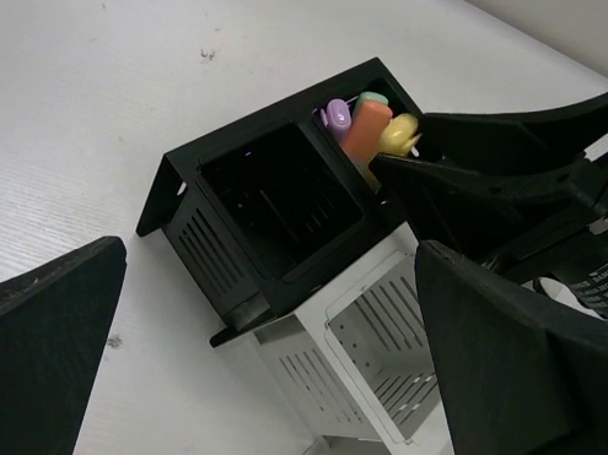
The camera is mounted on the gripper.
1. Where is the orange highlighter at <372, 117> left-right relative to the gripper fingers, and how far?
6.5cm right
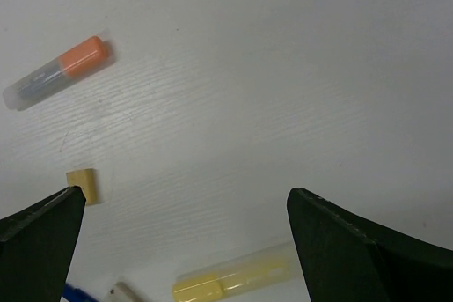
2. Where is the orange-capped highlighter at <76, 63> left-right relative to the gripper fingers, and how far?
9.9cm left
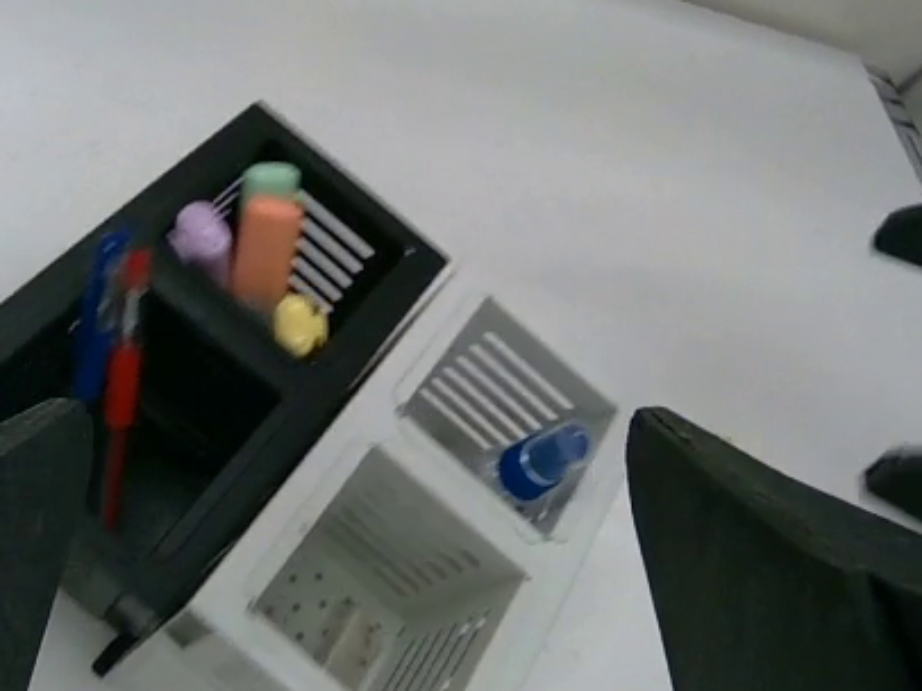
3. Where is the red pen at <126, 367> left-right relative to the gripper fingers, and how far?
8.6cm left
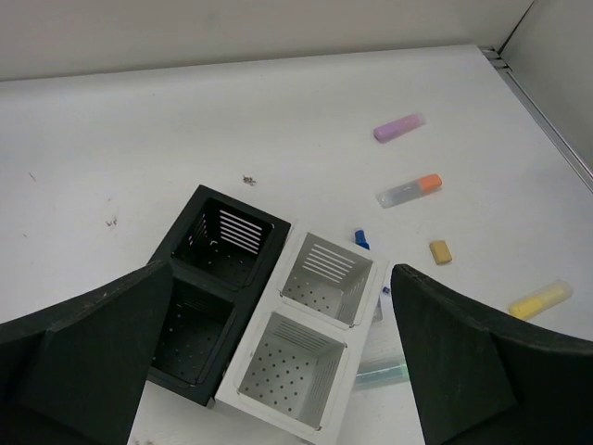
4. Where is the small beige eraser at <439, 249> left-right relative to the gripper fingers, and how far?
22.2cm right
